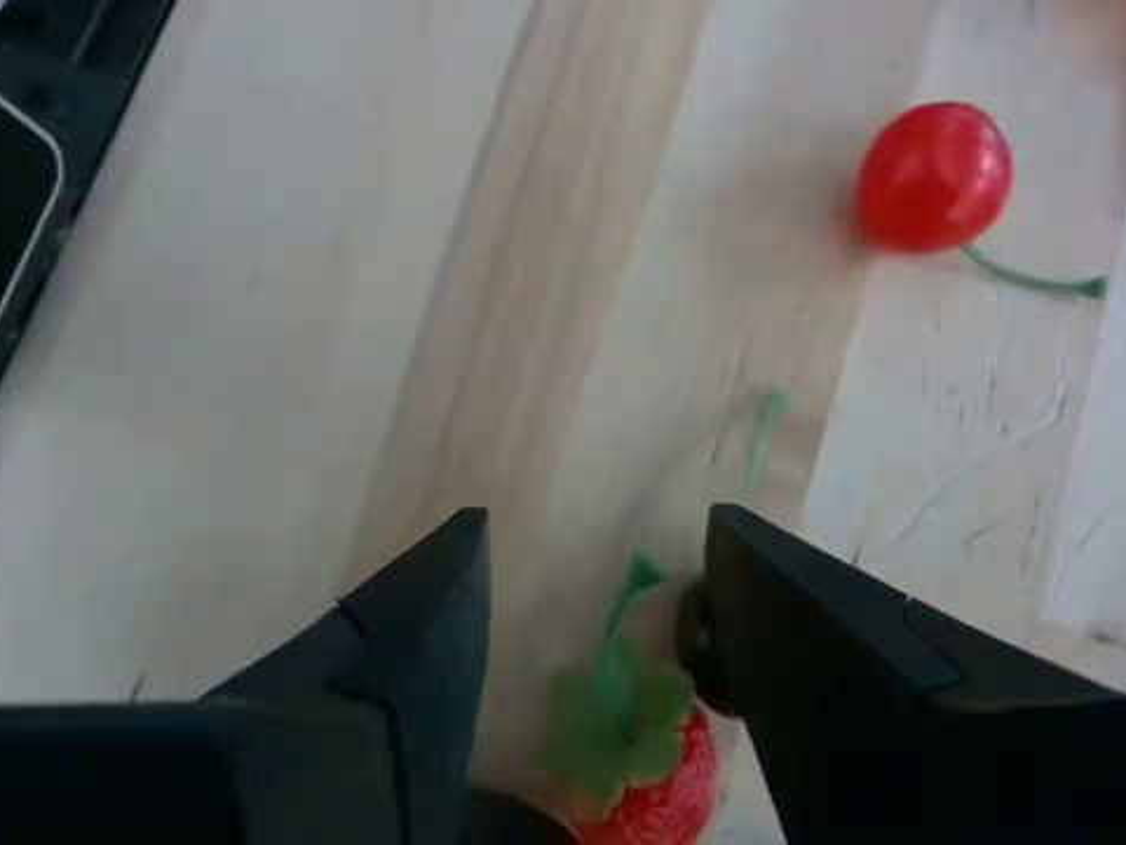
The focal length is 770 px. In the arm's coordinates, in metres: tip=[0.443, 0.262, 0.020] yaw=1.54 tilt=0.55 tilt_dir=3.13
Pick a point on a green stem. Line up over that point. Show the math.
Green stem: pixel (1091, 285)
Going straight down, the gripper lands at: (604, 553)
Gap right in the image ≈ 0.093 m
Gap up in the image ≈ 0.051 m
Image right, in the arm's axes = (cos(yaw), sin(yaw)) = (cos(1.54), sin(1.54)) = (0.031, 1.000)
Image up, in the arm's axes = (-sin(yaw), cos(yaw)) = (-1.000, 0.031)
Move = gap right * image right + gap up * image up = 0.093 * (0.031, 1.000) + 0.051 * (-1.000, 0.031) = (-0.048, 0.095) m
Target = tip + move = (0.443, 0.262) + (-0.048, 0.095) = (0.395, 0.357) m
Length of the move = sqrt((-0.048)^2 + 0.095^2) = 0.106 m
Lined up before the move (within 0.02 m)? 0.106 >= 0.02, so no
